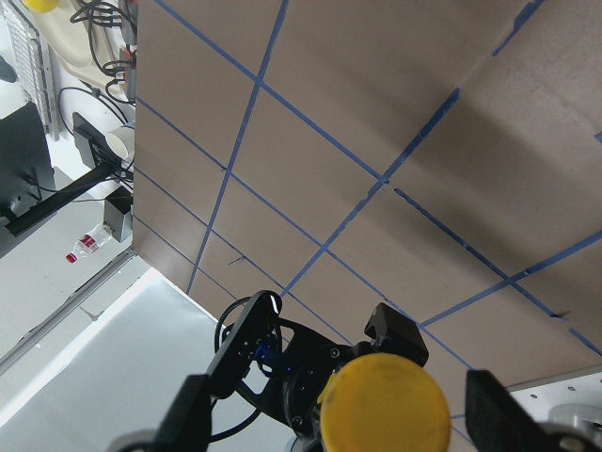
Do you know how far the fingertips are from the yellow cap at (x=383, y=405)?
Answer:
2.7 centimeters
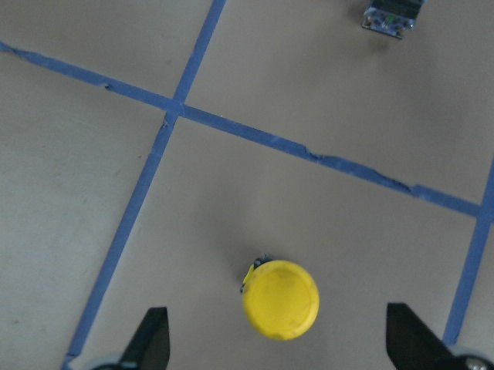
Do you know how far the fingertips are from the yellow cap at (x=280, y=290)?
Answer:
5.1 centimeters
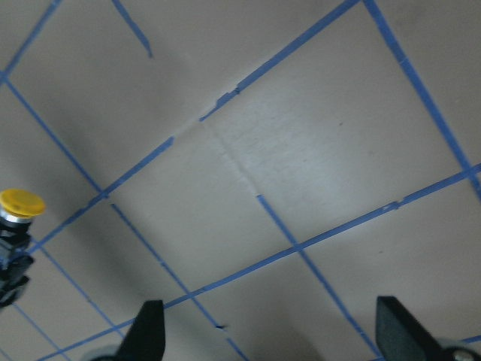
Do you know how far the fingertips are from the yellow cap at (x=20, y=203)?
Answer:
42.7 centimeters
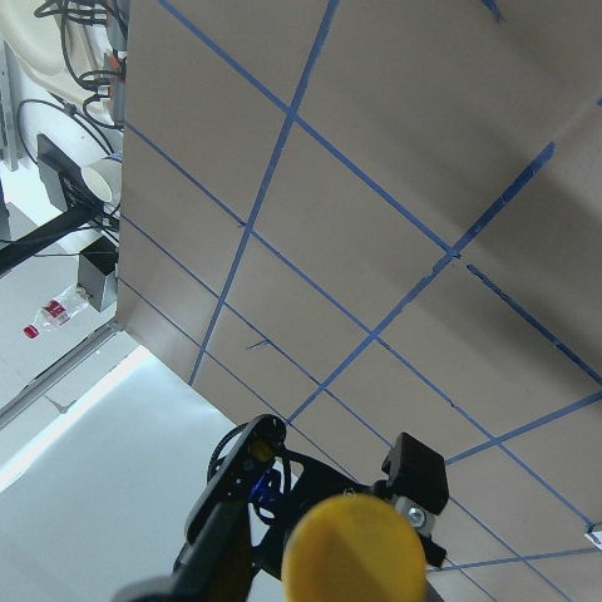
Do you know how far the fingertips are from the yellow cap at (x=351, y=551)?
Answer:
2.3 centimeters
